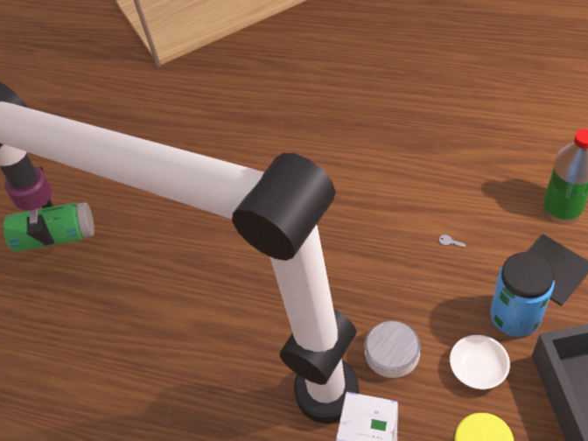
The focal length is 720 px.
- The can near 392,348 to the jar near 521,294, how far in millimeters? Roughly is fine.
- Around 210 mm.
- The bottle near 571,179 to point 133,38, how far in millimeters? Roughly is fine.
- Around 1022 mm.
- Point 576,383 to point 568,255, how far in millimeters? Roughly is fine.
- Around 225 mm.
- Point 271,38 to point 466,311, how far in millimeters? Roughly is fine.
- Around 780 mm.
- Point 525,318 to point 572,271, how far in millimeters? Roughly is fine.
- Around 165 mm.
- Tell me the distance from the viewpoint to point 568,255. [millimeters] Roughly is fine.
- Around 1186 mm.
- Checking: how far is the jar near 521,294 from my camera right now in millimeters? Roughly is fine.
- Around 1017 mm.
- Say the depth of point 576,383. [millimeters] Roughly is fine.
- Around 1061 mm.
